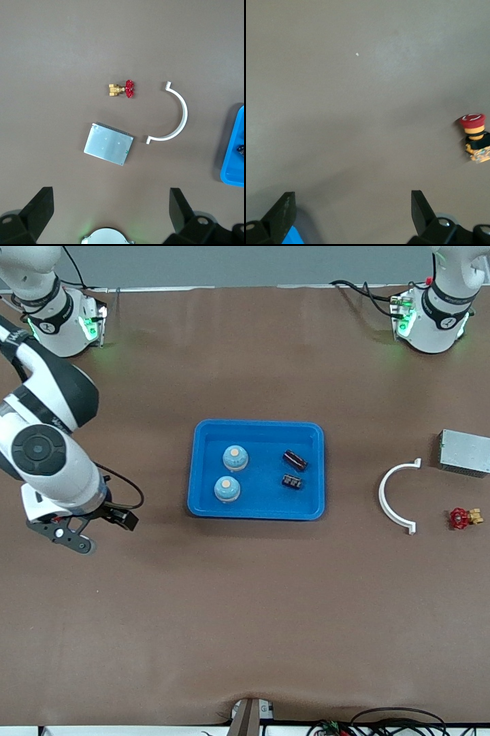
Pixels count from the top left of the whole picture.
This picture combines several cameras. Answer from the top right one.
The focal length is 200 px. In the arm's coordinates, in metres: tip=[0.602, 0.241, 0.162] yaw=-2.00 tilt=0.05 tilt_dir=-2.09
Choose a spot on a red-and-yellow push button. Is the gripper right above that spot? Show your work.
Red-and-yellow push button: at (476, 138)
Where the gripper would land: (353, 146)
Error right in the picture ~ 0.200 m
Error up in the picture ~ 0.014 m
Picture right, in the arm's axes = (cos(yaw), sin(yaw)) = (cos(-2.00), sin(-2.00)) = (-0.416, -0.909)
Picture up, in the arm's axes = (-sin(yaw), cos(yaw)) = (0.909, -0.416)
Move = error right * picture right + error up * picture up = 0.200 * (-0.416, -0.909) + 0.014 * (0.909, -0.416) = (-0.070, -0.188) m
New position = tip + move = (0.602, 0.241) + (-0.070, -0.188) = (0.532, 0.053) m
Length of the move = sqrt((-0.070)**2 + (-0.188)**2) = 0.201 m
Lined up (within 0.02 m)? 0.201 >= 0.02, so no
